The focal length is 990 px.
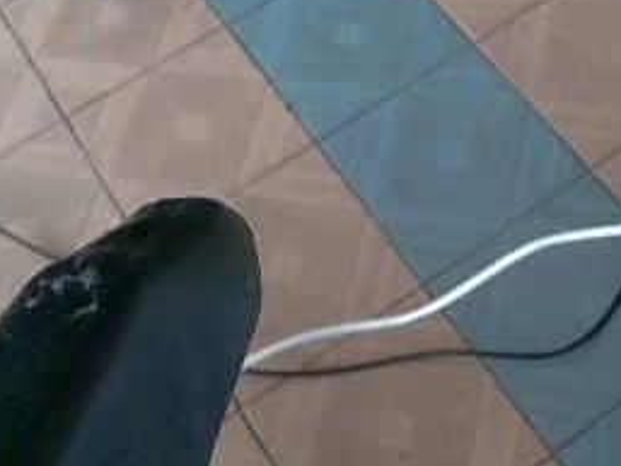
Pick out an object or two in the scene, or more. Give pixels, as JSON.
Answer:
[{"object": "white cable", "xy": [540, 247]}]

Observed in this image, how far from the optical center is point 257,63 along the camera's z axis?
3.480 ft

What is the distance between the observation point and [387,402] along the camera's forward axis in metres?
0.878

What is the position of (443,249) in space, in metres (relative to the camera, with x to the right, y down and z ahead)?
(0.125, 0.015, 0.921)

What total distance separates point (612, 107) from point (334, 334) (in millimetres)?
346

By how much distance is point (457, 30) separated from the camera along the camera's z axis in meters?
1.012

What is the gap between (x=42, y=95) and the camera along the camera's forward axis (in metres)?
1.125

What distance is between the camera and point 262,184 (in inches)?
39.51

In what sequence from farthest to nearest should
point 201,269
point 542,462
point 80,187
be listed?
point 80,187 > point 542,462 > point 201,269

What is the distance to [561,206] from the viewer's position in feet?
2.972

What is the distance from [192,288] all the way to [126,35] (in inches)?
42.57

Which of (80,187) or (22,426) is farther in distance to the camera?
(80,187)

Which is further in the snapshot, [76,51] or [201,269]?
[76,51]

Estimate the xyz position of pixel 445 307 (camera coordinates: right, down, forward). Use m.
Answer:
(0.124, 0.068, 0.899)

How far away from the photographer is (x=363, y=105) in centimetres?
100.5

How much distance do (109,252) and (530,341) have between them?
0.817m

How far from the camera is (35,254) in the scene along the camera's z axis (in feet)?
3.443

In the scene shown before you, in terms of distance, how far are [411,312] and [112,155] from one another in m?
0.369
